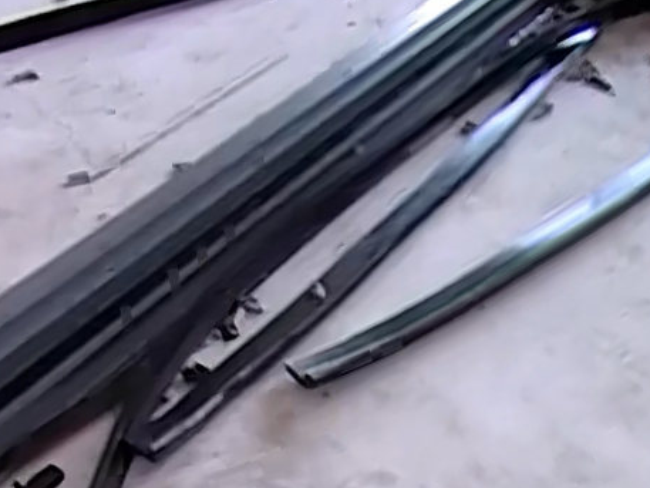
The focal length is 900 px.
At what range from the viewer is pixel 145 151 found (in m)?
0.841

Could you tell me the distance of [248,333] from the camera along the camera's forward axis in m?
0.655

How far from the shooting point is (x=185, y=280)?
66.2 centimetres

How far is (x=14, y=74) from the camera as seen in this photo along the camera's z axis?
967 mm

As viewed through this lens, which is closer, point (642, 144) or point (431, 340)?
point (431, 340)

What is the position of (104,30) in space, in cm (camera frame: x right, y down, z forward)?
(-25.7, -24.9, 104.0)

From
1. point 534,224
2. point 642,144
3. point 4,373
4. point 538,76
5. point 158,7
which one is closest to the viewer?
point 4,373

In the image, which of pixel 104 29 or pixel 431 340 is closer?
pixel 431 340

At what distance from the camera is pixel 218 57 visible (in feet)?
3.355

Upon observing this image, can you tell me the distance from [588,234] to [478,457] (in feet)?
0.836

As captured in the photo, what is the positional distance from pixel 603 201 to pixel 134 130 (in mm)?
463

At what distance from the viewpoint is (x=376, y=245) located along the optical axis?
2.421 ft

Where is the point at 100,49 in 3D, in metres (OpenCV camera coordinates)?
(-0.256, -0.222, 1.016)

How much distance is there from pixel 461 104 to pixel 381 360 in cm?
36.8

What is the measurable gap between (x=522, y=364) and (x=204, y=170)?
0.893ft

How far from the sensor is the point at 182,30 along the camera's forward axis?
1.042 meters

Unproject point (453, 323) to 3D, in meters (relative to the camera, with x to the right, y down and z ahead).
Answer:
(0.093, 0.058, 0.656)

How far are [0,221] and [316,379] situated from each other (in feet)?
1.104

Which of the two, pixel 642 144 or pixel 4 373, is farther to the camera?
pixel 642 144

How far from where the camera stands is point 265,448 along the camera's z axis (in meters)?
0.572

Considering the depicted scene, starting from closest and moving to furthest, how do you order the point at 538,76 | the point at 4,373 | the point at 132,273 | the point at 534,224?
the point at 4,373 < the point at 132,273 < the point at 534,224 < the point at 538,76

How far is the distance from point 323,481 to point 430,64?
1.585 ft

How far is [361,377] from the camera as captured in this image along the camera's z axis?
0.617m
